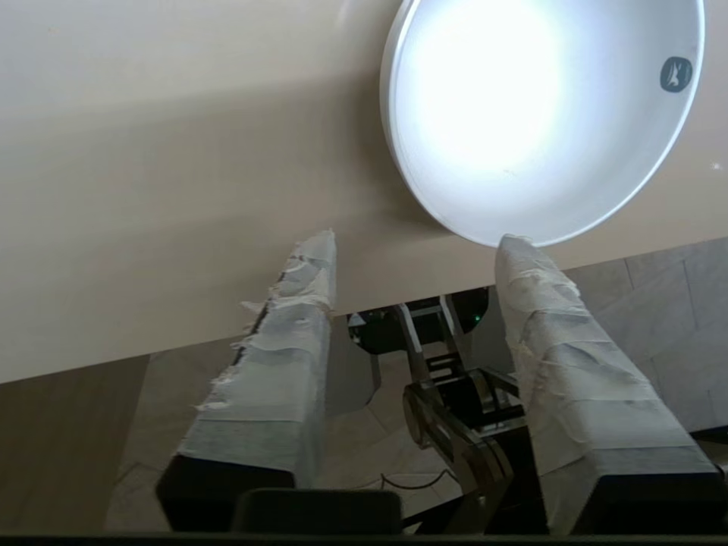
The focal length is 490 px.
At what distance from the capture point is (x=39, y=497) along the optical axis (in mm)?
466

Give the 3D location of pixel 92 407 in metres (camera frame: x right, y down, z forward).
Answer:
(-0.341, 0.169, 0.619)

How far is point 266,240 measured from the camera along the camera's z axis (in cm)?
23.9

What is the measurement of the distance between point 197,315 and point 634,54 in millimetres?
224

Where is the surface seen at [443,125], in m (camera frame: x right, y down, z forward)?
(0.034, -0.064, 0.214)

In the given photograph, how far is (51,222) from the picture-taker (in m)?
0.21

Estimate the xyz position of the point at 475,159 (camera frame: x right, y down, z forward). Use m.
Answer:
(0.050, -0.050, 0.218)

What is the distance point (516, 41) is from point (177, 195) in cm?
16.1

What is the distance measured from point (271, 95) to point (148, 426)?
4.511 feet

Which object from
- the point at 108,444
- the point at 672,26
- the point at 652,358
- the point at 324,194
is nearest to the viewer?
the point at 672,26

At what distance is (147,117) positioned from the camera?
8.03 inches

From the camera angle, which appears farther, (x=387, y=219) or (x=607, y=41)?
(x=387, y=219)

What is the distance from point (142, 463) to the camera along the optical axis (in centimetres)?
141.6

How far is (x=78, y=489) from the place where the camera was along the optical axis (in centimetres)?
55.1

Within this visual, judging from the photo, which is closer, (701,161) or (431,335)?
(701,161)

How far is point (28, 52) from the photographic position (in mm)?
185

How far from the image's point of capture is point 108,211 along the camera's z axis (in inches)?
8.51

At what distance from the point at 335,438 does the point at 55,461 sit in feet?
3.54

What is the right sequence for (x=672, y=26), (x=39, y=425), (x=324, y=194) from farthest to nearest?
(x=39, y=425) → (x=324, y=194) → (x=672, y=26)

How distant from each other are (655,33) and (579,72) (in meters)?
0.03

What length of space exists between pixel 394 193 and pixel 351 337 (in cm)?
85.0

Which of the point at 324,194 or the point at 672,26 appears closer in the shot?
the point at 672,26

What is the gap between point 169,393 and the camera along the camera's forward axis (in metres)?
1.33
